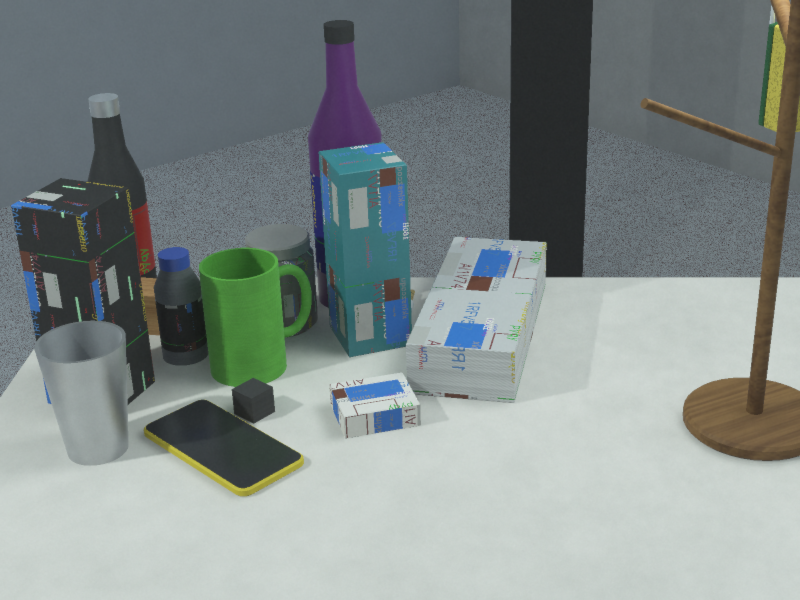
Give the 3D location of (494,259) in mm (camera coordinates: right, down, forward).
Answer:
(100, -43, 1296)

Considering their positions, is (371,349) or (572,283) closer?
(371,349)

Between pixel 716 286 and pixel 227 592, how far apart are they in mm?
682

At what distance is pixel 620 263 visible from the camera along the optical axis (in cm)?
346.8

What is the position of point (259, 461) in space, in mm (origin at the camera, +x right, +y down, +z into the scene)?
(-120, 138, 1053)

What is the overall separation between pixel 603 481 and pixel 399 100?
3.99 meters

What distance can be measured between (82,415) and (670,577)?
49.8cm

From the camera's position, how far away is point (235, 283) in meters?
1.13

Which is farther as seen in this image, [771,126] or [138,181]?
[138,181]

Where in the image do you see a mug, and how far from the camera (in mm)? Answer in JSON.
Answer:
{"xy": [248, 314], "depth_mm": 1149}

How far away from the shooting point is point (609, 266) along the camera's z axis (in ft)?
11.33

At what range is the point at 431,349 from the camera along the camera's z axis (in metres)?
1.13

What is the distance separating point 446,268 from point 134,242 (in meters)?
0.33

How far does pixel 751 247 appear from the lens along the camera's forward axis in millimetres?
3537

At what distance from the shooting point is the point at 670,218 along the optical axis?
12.290ft

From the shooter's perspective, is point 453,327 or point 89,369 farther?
point 453,327

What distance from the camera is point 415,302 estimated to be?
4.375 ft

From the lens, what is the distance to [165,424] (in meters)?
1.11
